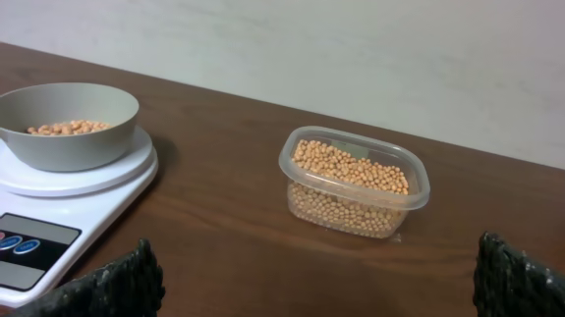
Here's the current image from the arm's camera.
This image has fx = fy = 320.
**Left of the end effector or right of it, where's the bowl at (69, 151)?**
left

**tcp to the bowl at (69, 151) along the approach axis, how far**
178 millimeters

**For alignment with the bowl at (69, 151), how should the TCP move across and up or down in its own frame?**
211 millimeters to the left; 36 millimeters down

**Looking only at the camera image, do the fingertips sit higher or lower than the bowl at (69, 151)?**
lower

